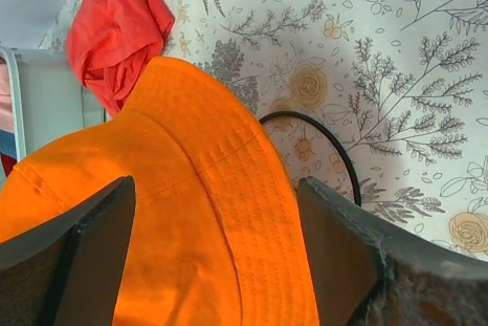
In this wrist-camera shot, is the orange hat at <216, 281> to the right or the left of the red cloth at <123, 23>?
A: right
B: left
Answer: A
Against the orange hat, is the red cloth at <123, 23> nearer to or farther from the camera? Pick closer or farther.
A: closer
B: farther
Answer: B
